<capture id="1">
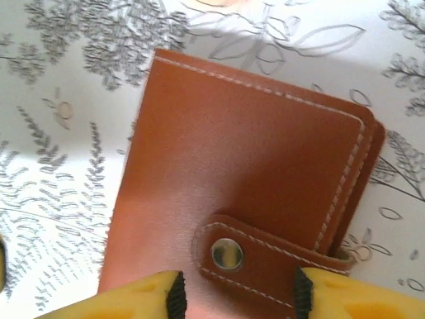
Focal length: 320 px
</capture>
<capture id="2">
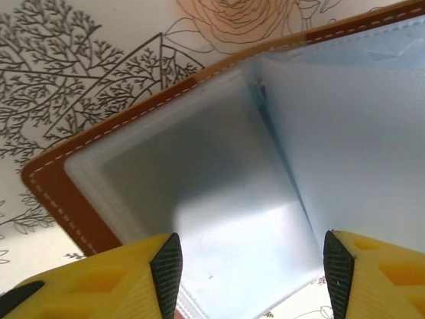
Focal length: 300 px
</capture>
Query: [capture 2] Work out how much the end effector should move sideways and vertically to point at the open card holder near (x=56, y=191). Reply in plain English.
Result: Before approaching the open card holder near (x=56, y=191), the arm must first move 5.7 cm to the left and 2.0 cm up.
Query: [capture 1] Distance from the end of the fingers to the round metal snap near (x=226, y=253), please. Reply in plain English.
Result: From the end effector fingertips to the round metal snap near (x=226, y=253) it is 0.9 cm.
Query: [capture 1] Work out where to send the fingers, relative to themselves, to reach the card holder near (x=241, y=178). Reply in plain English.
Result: The three-part move needed to put the fingertips on the card holder near (x=241, y=178) is 0.1 cm to the right, 2.7 cm up and 1.5 cm forward.
